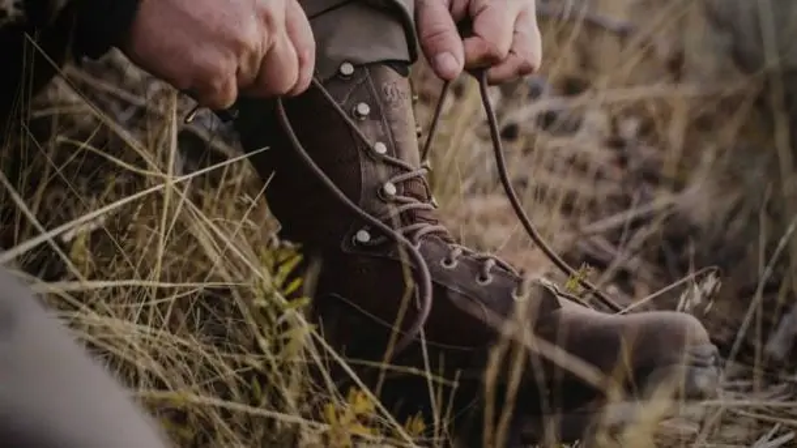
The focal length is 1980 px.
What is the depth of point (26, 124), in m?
1.320
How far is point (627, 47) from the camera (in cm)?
154.5
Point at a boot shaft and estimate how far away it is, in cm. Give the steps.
Pixel: (344, 154)
Opposite edges: (265, 191), (414, 131)
Size in pixels = √((414 - 265)² + (191 - 131)²) = 161 px
Physical size ≈ 11.0 cm
Depth = focal length × physical size / size in pixels = 1980 × 11.0 / 161 = 135.3 cm
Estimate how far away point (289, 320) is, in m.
1.271
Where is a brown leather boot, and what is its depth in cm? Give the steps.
Pixel: (460, 274)
Opposite edges: (241, 118), (699, 396)
Size in pixels = √((699 - 241)² + (396 - 118)²) = 536 px
Physical size ≈ 36.5 cm
Depth = focal length × physical size / size in pixels = 1980 × 36.5 / 536 = 134.8 cm
